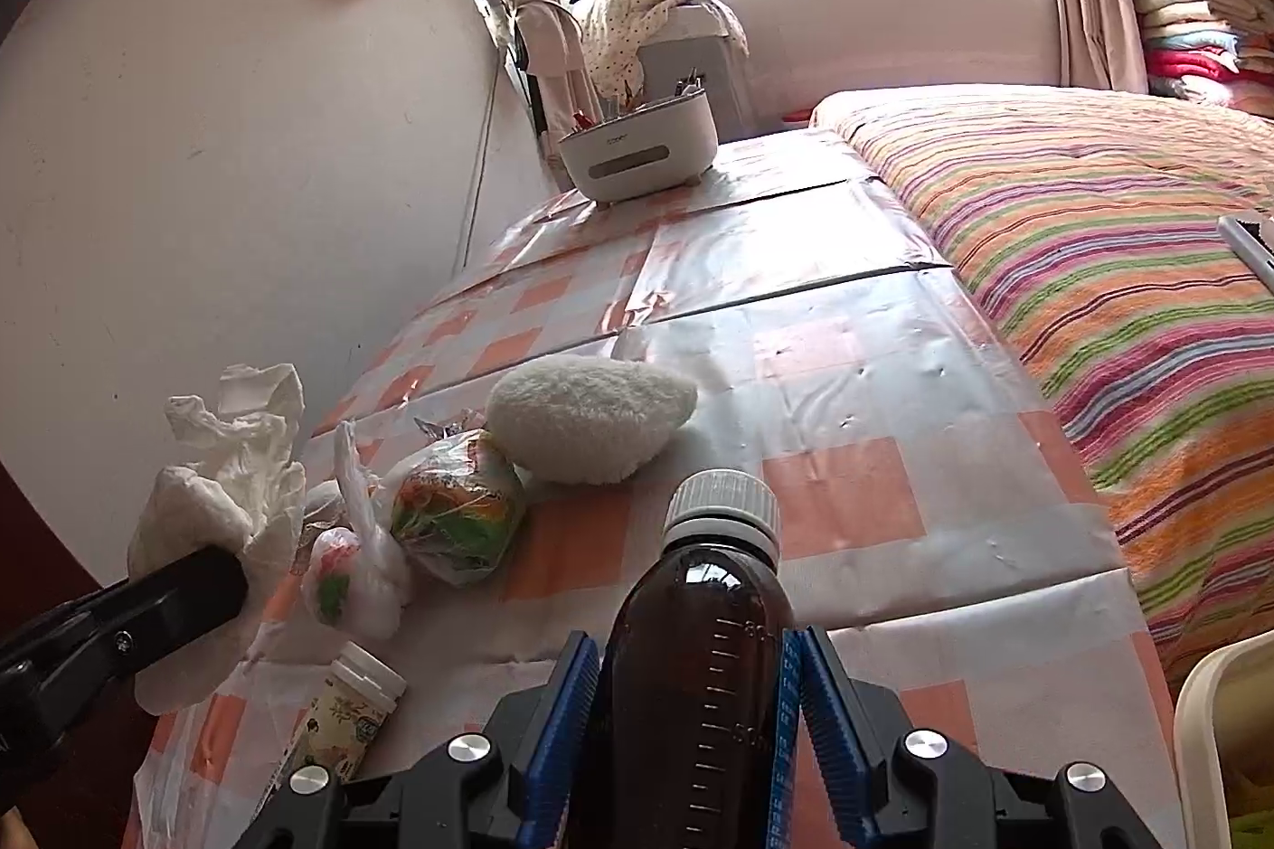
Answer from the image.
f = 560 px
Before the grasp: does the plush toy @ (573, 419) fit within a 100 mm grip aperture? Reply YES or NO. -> YES
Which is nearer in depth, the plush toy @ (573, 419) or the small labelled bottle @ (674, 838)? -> the small labelled bottle
